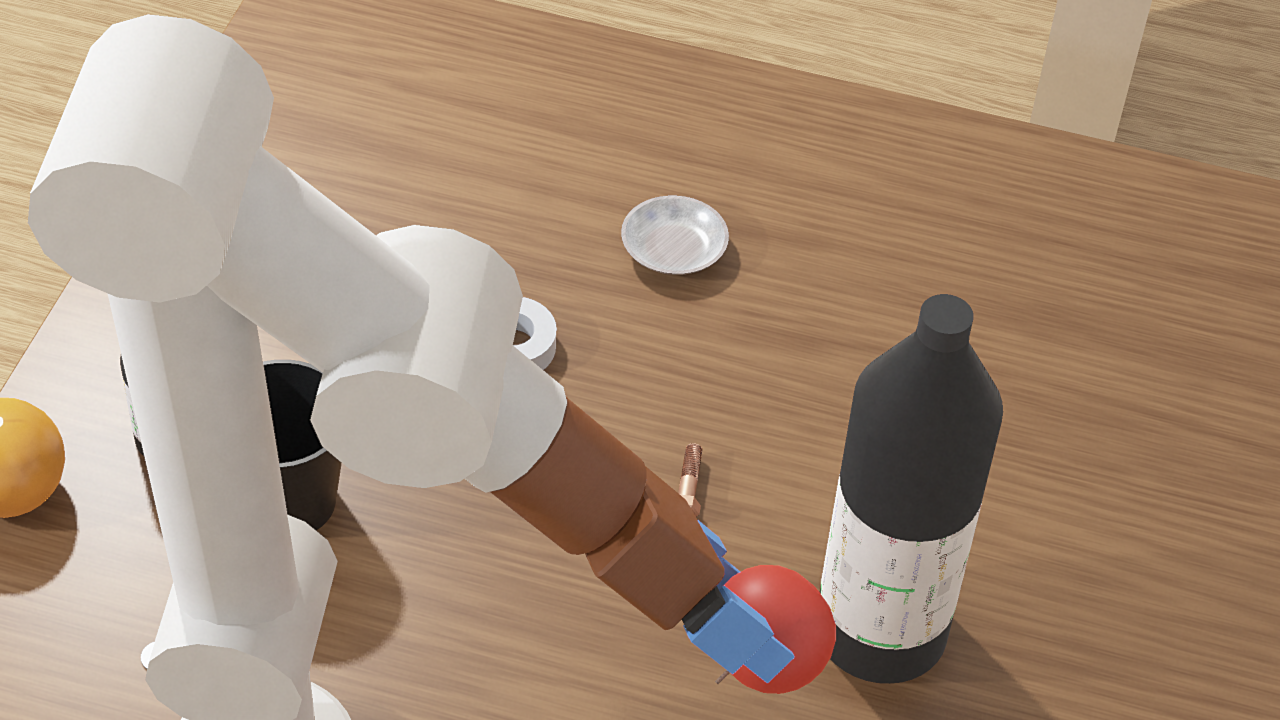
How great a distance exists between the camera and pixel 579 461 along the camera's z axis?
3.906 feet

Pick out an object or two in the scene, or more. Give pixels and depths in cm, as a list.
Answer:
- bowl (674, 235): 179.4 cm
- bottle (910, 496): 139.7 cm

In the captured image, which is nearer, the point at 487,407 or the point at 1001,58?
the point at 487,407

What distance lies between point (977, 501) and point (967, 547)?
4.9cm

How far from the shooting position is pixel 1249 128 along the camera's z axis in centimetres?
313.6

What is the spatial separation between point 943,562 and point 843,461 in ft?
0.291

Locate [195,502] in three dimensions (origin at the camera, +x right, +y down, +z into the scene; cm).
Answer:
(-22.6, 7.2, 121.2)

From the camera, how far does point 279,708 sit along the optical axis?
1325 mm

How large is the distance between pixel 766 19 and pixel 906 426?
6.351 ft

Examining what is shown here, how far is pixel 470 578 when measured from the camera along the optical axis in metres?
1.587

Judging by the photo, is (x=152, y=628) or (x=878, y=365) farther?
(x=152, y=628)

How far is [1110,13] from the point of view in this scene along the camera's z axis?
264.1 centimetres

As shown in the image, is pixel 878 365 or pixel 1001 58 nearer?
pixel 878 365

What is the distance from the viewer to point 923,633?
150.9cm

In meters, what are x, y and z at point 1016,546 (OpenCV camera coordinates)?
(0.256, 0.127, 1.623)

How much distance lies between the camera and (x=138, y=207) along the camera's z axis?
40.53 inches

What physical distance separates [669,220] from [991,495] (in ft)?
1.096

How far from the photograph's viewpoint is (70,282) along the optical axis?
5.720ft
